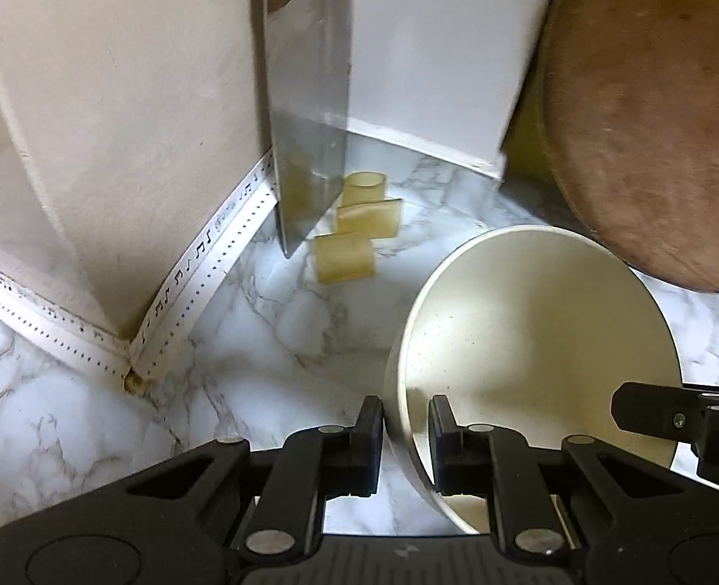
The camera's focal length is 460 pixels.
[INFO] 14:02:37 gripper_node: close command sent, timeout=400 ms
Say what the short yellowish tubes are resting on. The marble-look surface
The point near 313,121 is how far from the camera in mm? 283 mm.
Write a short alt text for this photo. A black gripper holds the rim of a cream bowl tipped on its side, with small yellowish tubes nearby.
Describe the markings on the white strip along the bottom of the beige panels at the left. It has a row of dark music-note-like symbols above a line of small dark dots.
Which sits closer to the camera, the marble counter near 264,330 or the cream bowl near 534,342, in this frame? The cream bowl.
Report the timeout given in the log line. 400 ms
